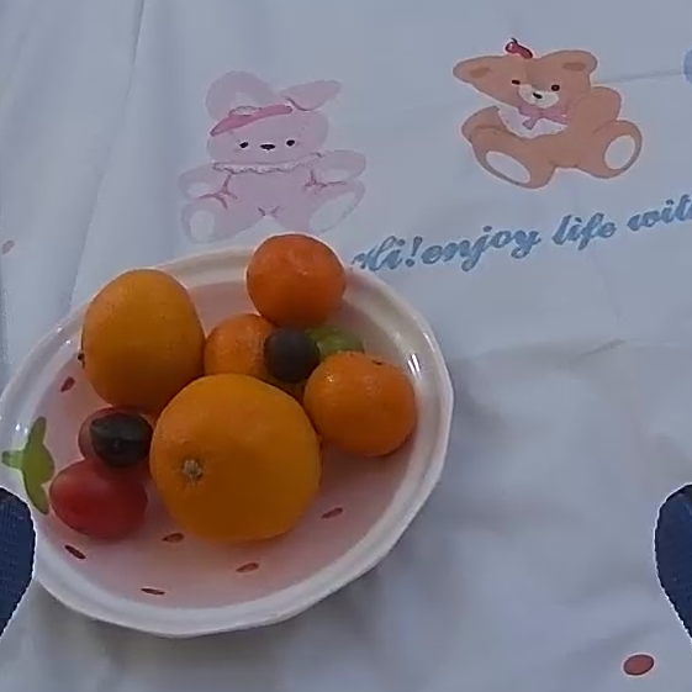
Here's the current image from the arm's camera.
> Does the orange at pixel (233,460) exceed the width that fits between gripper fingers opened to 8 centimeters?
no
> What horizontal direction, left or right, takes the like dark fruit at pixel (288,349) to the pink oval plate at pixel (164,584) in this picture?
left
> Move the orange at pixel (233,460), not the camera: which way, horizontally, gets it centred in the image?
right
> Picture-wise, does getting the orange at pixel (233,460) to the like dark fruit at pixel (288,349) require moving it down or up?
up
